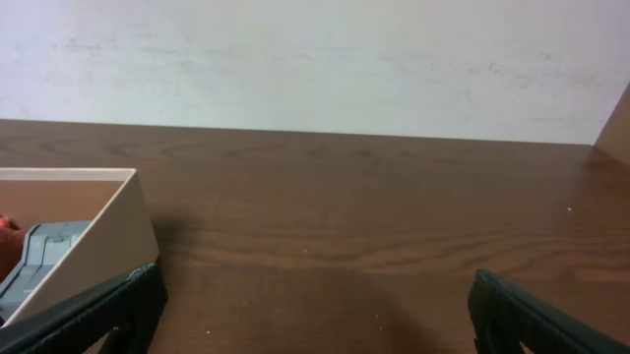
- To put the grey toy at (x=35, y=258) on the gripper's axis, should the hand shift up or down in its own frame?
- Down.
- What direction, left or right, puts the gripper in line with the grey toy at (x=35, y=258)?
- Left.
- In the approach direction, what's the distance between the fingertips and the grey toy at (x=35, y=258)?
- 109 millimetres.
